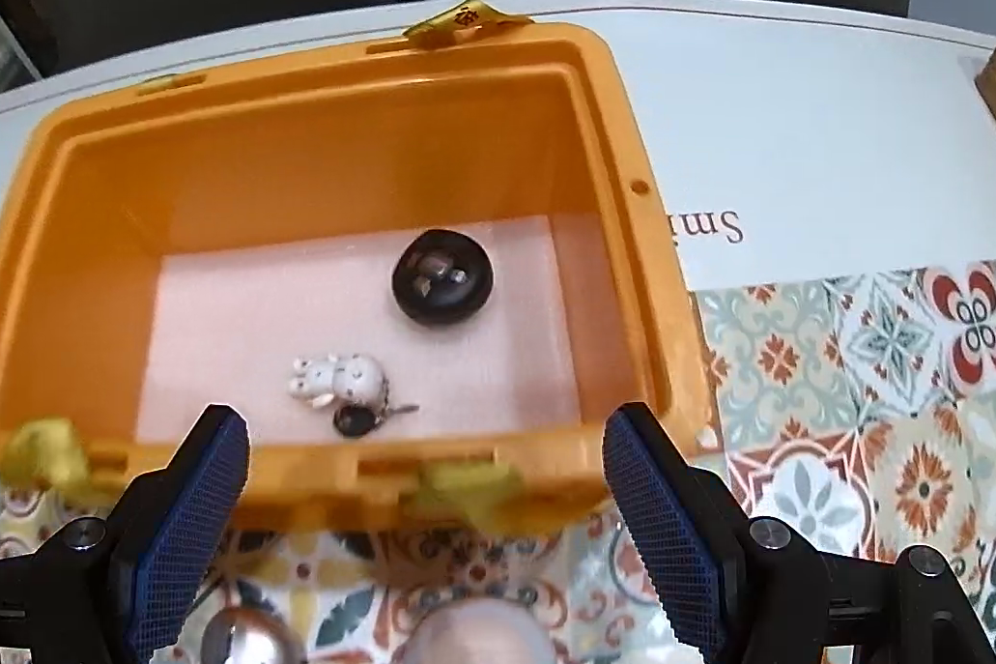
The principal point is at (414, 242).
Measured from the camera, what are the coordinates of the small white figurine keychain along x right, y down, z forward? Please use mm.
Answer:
(-42, 59, 294)
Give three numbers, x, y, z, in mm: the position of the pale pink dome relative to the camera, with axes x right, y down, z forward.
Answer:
(25, 180, 221)
